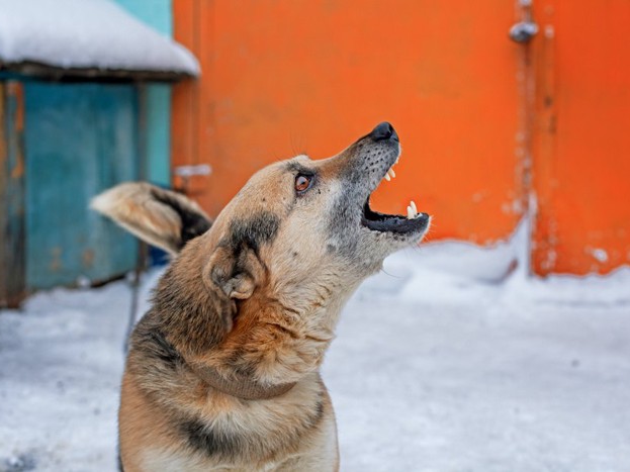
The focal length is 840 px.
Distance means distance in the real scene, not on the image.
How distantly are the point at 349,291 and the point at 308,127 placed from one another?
4.54 meters

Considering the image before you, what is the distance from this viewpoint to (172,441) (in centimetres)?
269

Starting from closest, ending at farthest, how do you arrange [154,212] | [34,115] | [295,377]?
[295,377]
[154,212]
[34,115]

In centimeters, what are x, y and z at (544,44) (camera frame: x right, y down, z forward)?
(181, -151, 667)

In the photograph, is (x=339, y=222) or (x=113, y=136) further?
(x=113, y=136)

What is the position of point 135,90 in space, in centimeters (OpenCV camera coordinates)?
(-163, -132, 766)

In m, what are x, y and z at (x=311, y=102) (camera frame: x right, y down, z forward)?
(-0.03, -1.15, 7.28)

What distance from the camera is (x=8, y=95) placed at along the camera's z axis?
626 cm

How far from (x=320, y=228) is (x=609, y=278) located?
4.60 m

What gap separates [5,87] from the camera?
20.5 ft

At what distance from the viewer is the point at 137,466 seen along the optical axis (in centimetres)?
273

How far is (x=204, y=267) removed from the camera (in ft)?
8.74

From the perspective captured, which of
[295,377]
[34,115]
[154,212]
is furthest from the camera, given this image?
[34,115]

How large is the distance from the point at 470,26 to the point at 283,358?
15.6 ft

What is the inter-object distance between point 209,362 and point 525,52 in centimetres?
490

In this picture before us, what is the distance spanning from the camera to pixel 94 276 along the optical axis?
24.1 feet

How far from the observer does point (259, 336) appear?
8.91 ft

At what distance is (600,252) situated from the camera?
6809 millimetres

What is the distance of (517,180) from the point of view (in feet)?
22.6

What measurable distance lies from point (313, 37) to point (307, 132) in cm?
81

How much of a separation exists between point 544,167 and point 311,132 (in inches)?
77.2

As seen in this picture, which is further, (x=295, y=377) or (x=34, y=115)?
(x=34, y=115)

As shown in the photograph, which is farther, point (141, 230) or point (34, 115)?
point (34, 115)
